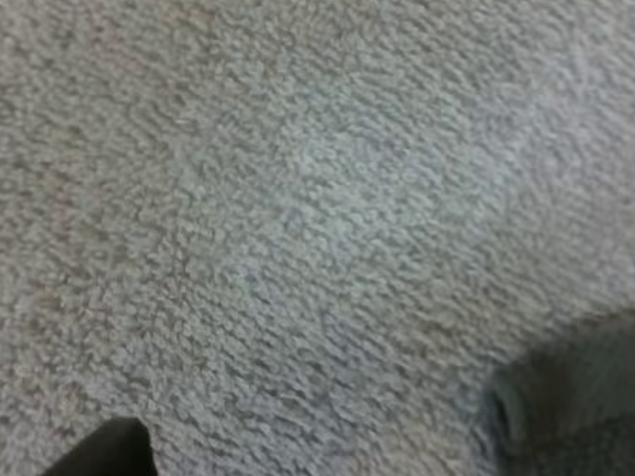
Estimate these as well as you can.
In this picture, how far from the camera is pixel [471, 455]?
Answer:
about 0.164 m
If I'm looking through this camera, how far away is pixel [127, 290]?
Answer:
about 0.164 m
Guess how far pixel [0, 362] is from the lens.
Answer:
about 0.166 m
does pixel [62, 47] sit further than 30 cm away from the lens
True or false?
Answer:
false
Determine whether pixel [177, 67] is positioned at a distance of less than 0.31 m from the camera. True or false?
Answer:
true
